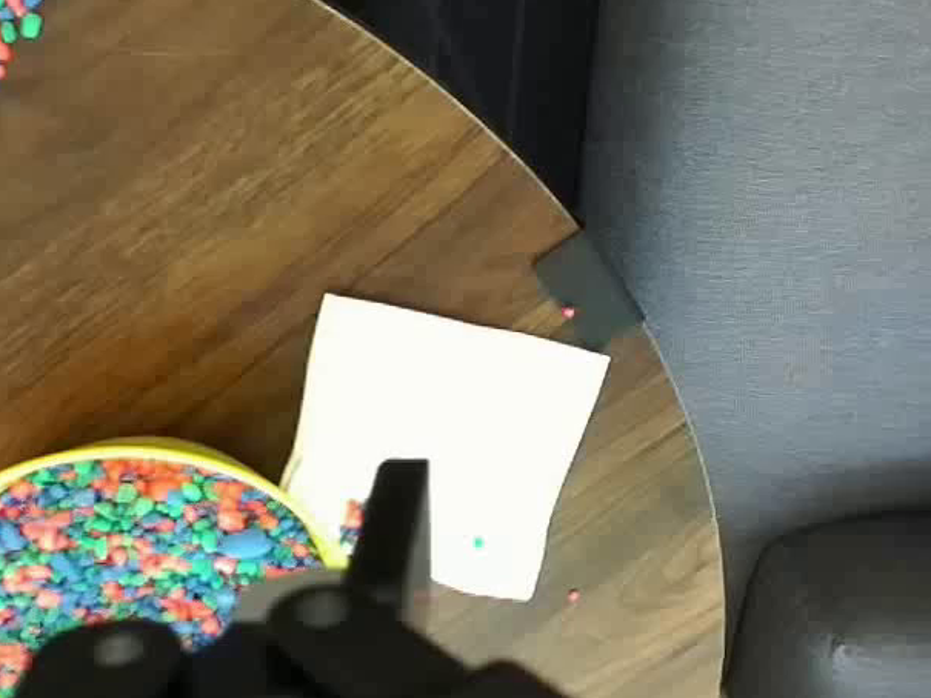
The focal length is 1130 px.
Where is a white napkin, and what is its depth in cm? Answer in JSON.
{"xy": [447, 392], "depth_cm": 47.0}
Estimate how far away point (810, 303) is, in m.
1.204
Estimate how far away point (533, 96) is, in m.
1.405
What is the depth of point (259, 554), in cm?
44.2
